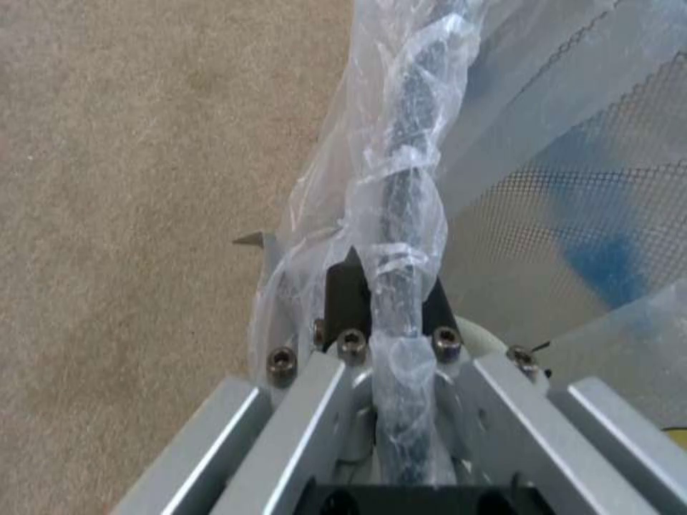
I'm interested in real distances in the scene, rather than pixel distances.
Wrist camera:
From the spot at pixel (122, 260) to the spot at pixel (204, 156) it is 12 centimeters.
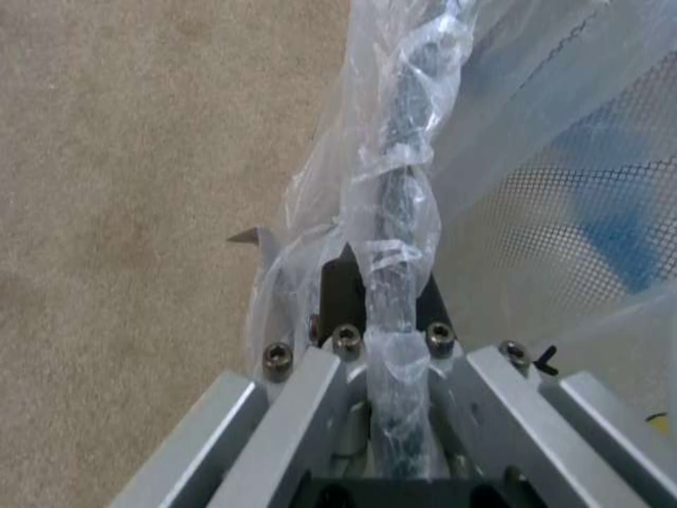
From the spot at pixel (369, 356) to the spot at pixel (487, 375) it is 3 centimeters.
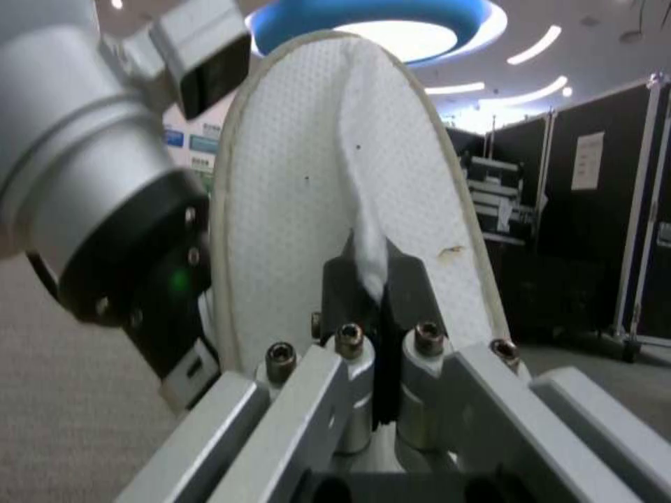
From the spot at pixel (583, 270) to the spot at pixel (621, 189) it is 44 centimeters.
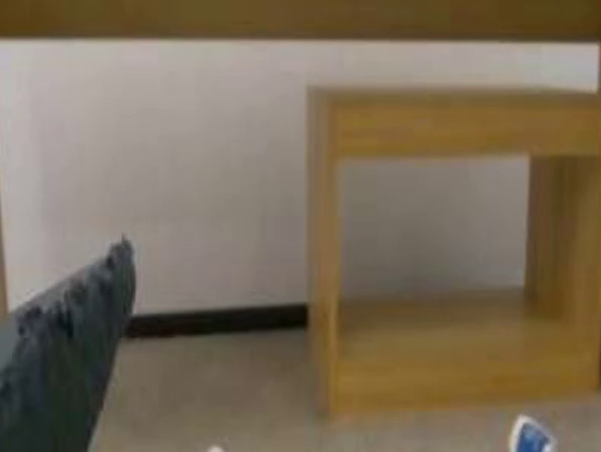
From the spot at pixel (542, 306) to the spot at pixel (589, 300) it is 22 centimeters.
